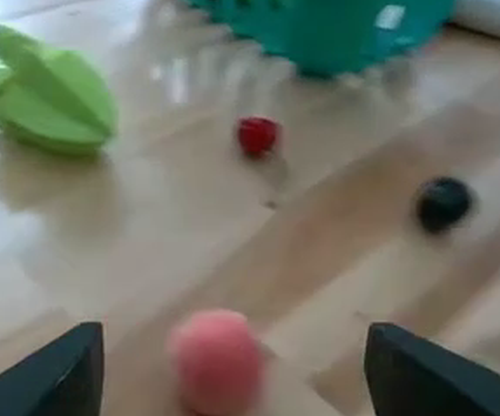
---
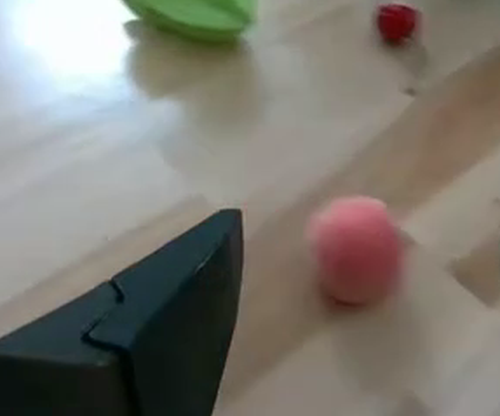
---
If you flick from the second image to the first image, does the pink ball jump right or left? left
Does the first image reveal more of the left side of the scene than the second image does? no
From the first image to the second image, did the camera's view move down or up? down
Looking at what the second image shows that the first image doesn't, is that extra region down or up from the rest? down
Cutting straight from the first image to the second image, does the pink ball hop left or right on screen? right
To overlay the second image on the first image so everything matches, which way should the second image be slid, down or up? down
